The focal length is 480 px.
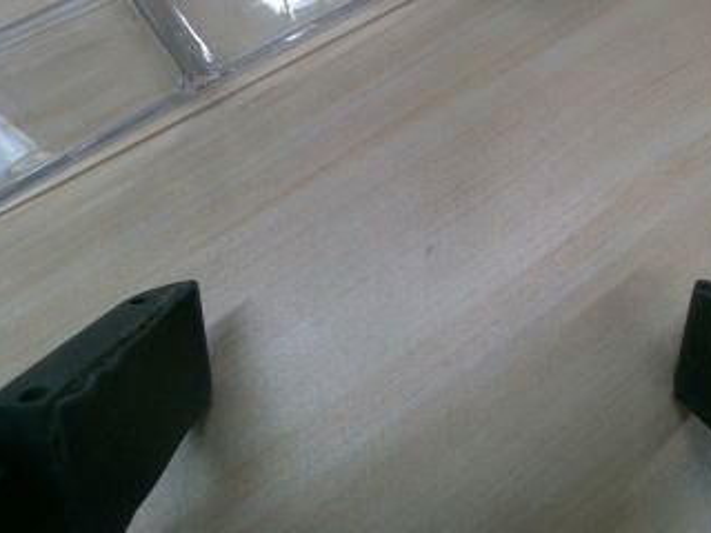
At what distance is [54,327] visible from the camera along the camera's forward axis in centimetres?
10.6

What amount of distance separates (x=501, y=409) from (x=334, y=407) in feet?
0.11

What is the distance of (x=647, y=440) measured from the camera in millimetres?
89

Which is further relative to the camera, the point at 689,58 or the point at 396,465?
the point at 689,58

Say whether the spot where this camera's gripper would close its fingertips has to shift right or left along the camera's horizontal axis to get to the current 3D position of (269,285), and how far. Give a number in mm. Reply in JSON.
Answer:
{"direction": "left", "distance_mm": 37}

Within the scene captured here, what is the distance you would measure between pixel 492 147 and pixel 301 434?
0.254 feet

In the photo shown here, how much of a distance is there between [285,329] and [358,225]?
28 millimetres

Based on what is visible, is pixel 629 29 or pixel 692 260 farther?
pixel 629 29

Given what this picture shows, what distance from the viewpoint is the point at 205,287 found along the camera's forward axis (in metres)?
0.11

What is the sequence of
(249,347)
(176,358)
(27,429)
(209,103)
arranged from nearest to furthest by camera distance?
(27,429) < (176,358) < (249,347) < (209,103)

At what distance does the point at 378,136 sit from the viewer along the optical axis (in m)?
0.12

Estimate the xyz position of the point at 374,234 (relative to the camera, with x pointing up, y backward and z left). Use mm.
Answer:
(7, -109, -4)

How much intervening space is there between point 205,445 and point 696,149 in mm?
128

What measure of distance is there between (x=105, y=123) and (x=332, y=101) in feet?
0.18

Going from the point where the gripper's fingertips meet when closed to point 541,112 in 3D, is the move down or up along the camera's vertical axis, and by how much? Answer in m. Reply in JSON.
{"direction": "up", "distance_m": 0.046}

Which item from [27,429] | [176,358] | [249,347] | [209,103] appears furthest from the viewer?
[209,103]

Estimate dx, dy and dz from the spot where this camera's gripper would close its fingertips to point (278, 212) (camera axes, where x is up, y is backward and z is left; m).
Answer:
(0.020, 0.000, 0.036)

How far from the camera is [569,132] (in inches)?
4.46

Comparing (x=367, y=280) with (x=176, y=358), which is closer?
(x=176, y=358)

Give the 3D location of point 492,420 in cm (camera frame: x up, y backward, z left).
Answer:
(-3.1, -9.4, -2.7)

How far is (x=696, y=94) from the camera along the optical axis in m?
0.11

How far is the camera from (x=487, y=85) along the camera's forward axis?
12.0 centimetres

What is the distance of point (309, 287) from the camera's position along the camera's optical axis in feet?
0.35

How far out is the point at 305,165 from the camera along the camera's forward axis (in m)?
0.12

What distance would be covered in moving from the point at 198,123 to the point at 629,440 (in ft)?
0.39

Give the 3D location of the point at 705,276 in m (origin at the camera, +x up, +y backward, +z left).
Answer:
(-0.002, -0.099, -0.076)

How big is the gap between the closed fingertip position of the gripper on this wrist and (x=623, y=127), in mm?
62
